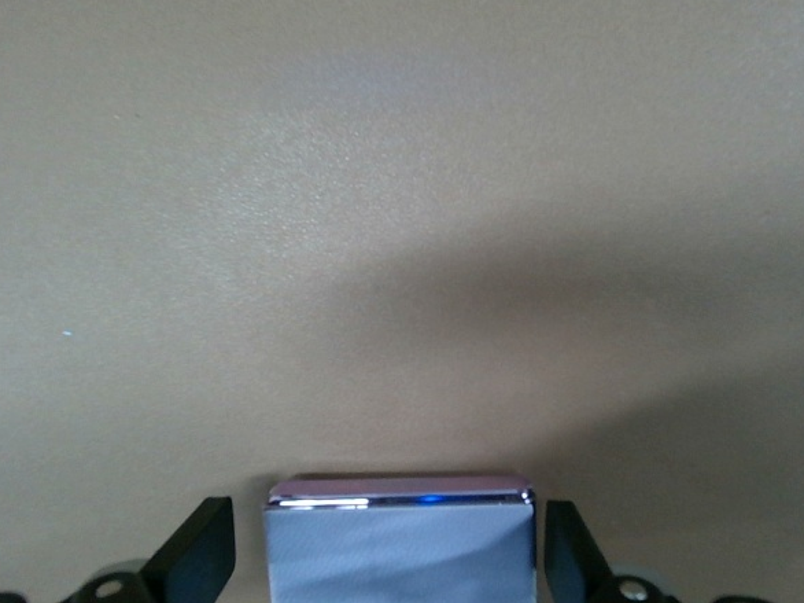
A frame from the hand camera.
The phone @ 399,566: how far above or below the gripper axis, as the wrist camera sees it (metres)? down: 0.005
